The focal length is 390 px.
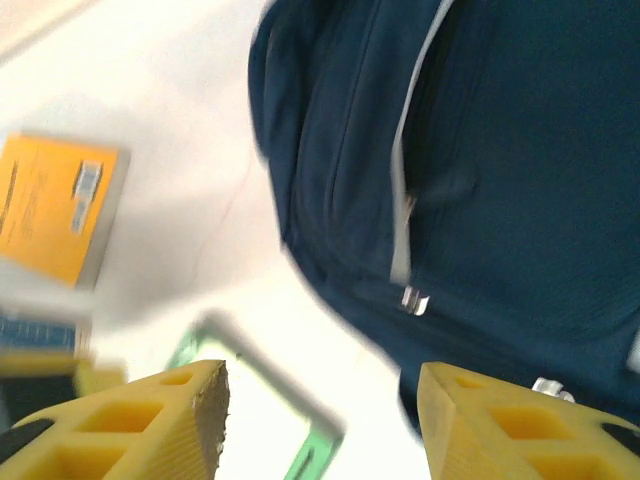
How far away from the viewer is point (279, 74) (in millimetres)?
228

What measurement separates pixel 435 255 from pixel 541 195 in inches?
2.06

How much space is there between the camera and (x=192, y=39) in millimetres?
387

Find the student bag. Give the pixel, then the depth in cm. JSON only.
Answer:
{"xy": [520, 150], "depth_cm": 17.6}

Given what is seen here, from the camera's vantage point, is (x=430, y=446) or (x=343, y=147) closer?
(x=430, y=446)

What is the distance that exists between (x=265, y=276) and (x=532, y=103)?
21.4cm

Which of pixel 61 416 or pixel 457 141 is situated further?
pixel 457 141

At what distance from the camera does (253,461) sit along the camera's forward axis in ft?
0.959

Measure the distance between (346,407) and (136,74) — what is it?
1.274ft

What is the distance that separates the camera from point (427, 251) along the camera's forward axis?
19.0cm

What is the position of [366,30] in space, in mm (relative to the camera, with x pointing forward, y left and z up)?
(224, -28, 120)

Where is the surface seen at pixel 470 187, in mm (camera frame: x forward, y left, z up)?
(183, -71, 25)

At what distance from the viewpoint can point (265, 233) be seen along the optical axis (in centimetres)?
31.8

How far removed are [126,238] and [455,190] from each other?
1.058 ft

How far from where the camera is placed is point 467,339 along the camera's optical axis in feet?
0.611

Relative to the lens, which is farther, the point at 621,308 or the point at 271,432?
the point at 271,432

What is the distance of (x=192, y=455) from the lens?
7.0 cm

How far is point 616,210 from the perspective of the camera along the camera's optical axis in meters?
0.157
